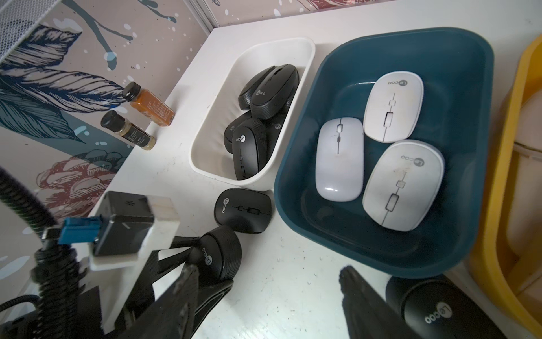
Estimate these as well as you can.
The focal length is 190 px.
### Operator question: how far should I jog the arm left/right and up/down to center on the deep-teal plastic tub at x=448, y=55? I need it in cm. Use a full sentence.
The planar move that aligns the end effector with the deep-teal plastic tub at x=448, y=55 is 19.2 centimetres right and 9.7 centimetres up.

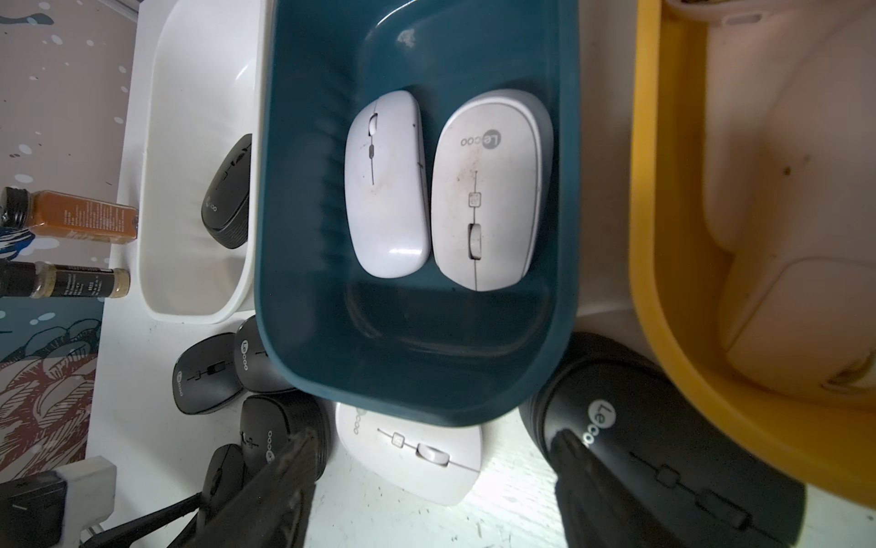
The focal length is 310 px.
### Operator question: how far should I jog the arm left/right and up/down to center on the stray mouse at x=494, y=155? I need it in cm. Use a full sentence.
The planar move that aligns the end effector with the stray mouse at x=494, y=155 is 2.6 centimetres right and 6.9 centimetres up.

